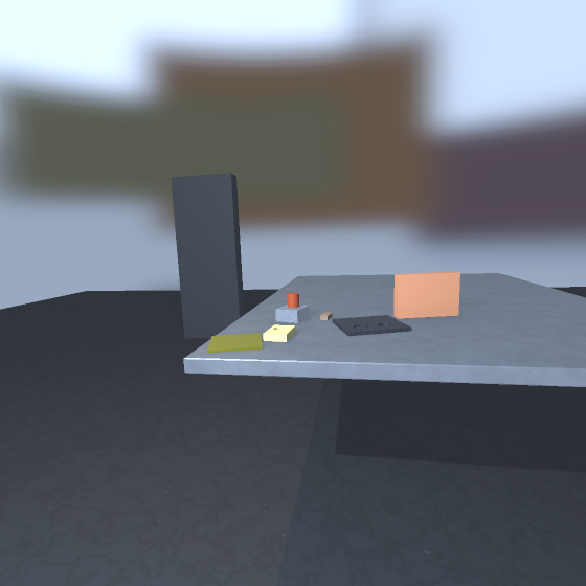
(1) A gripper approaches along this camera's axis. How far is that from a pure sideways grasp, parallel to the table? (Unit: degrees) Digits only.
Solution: 9
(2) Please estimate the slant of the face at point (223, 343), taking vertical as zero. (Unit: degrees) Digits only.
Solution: 90
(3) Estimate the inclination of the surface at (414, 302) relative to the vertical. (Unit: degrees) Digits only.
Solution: 0
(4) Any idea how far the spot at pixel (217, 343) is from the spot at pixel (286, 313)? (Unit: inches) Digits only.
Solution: 9.0
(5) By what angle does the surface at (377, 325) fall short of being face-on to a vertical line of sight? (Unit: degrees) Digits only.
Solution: 4
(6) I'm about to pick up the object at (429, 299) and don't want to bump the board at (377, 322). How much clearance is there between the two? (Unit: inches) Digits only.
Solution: 0.9
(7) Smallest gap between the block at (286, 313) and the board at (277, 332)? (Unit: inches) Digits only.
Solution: 3.3
